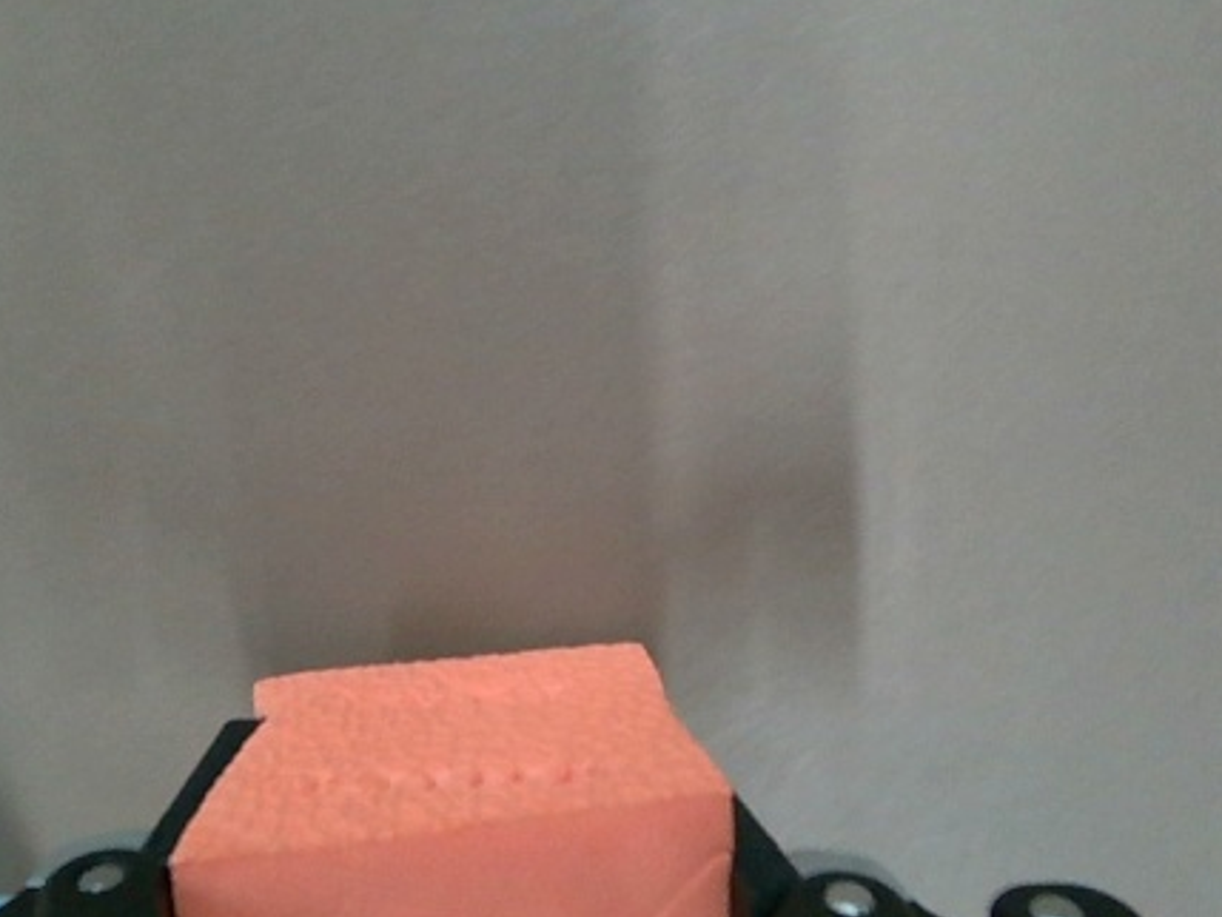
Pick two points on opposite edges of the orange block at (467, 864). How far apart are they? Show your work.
Physical size ≈ 5.8 cm
Endpoints: (172, 864), (727, 864)
Size in pixels = 727 - 172 = 555 px
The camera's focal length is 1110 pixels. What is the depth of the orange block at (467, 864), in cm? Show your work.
Distance from the camera = focal length · physical size / size in pixels = 1110 · 5.8 / 555 = 11.6 cm
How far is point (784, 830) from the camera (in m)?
0.178
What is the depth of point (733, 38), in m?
0.171
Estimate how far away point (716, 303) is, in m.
0.173
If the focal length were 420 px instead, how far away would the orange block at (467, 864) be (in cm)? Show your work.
Distance from the camera = focal length · physical size / size in pixels = 420 · 5.8 / 555 = 4.4 cm
